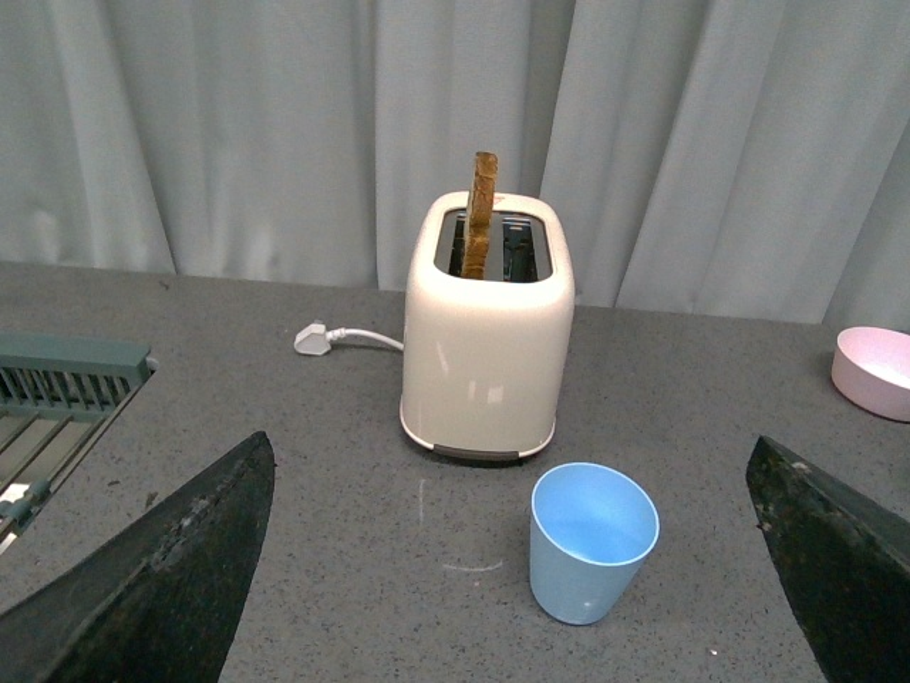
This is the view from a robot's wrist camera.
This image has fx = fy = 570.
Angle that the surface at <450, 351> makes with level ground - 87°
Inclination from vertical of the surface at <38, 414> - 87°
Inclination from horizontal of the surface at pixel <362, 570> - 0°
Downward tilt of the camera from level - 33°
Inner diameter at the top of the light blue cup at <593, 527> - 7 centimeters
